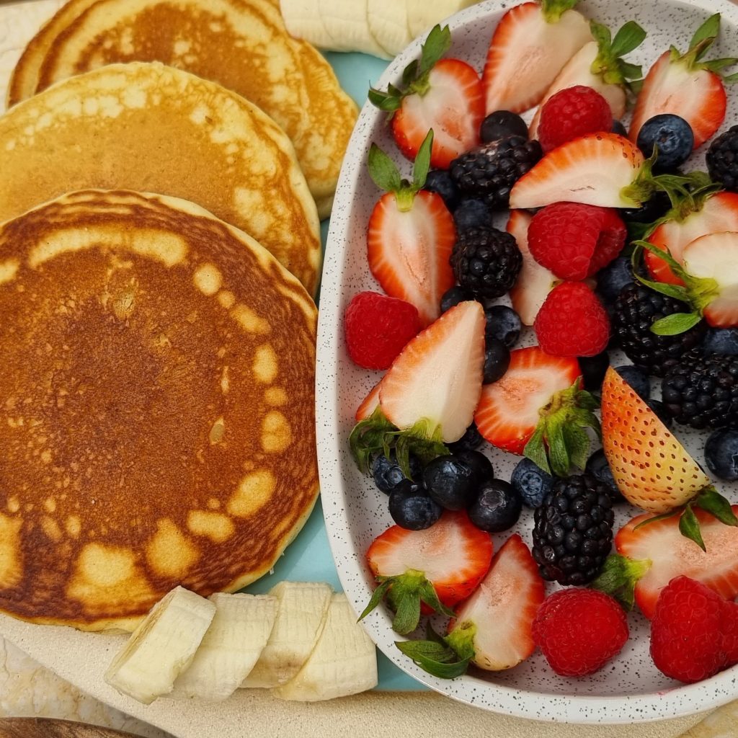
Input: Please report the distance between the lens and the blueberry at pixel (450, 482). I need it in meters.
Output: That's 0.278 m.
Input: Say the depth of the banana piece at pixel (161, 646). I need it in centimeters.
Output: Maybe 28.8 cm.
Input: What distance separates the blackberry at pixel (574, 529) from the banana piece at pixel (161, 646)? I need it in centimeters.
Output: Estimated: 11.2 cm.
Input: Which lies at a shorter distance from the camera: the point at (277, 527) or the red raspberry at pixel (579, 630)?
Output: Should be the red raspberry at pixel (579, 630).
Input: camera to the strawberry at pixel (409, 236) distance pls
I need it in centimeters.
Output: Close to 29.8 cm.
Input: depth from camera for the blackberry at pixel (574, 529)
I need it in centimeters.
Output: It's about 26.7 cm away.
